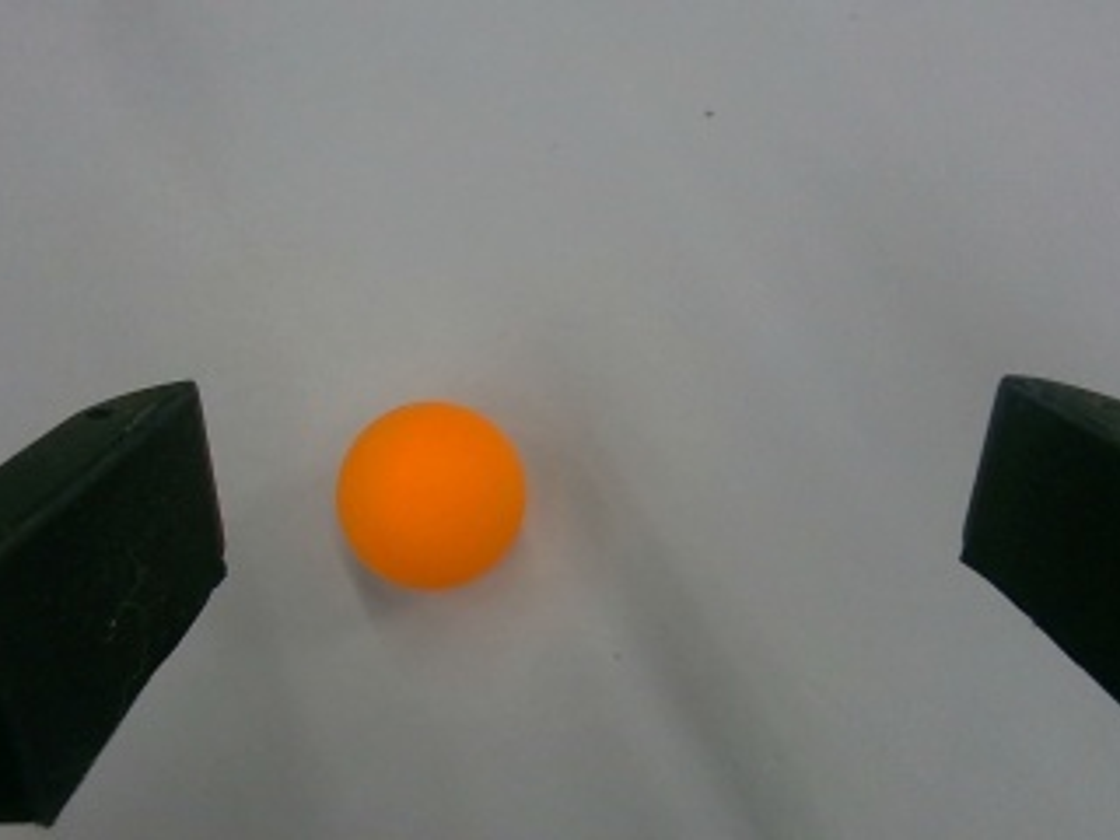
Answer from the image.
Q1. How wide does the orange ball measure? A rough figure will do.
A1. 38 millimeters

